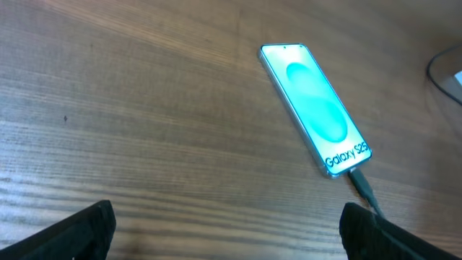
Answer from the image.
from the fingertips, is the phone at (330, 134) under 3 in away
No
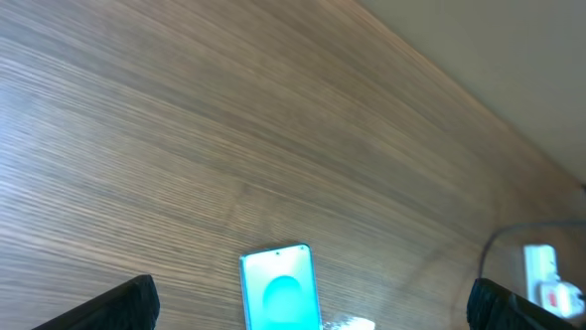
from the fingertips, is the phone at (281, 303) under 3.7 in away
No
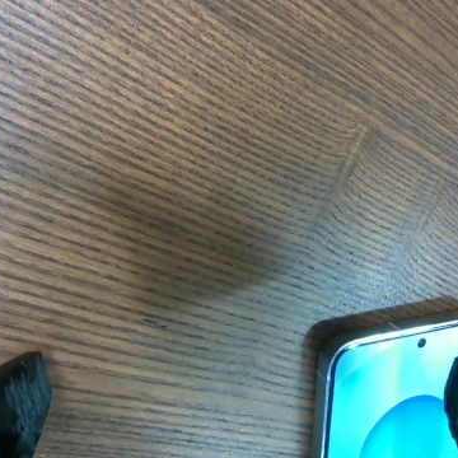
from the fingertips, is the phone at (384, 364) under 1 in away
No
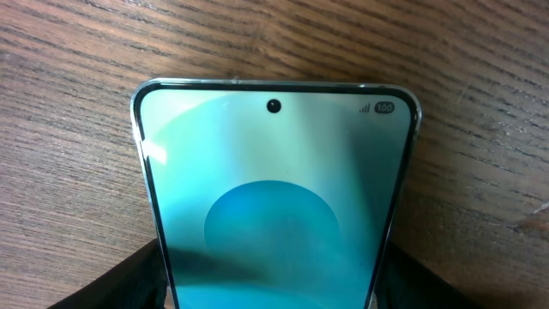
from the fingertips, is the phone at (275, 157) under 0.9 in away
No
